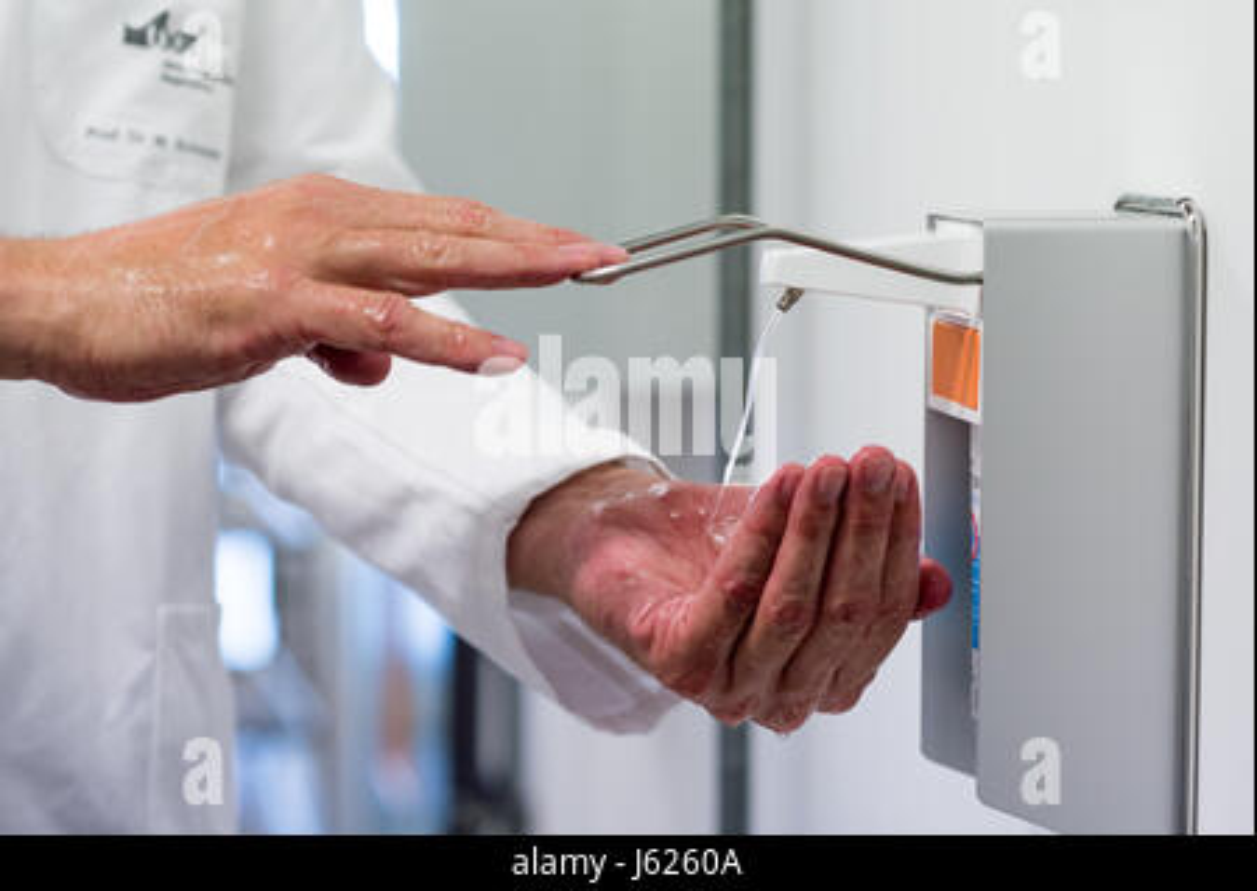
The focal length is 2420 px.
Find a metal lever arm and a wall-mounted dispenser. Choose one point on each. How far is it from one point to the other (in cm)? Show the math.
Metal lever arm: at (750, 236), depth ~ 87.6 cm
Wall-mounted dispenser: at (1046, 492), depth ~ 88.8 cm
Gap in the image plane ~ 14.3 cm
Depth gap = 88.8 - 87.6 = 1.2 cm
Straight-line distance = sqrt(gap in the image plane**2 + depth gap**2) = sqrt(14.3**2 + 1.2**2) = 14.4 cm
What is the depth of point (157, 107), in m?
1.20
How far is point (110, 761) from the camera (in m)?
1.19
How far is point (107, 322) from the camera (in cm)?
87.7
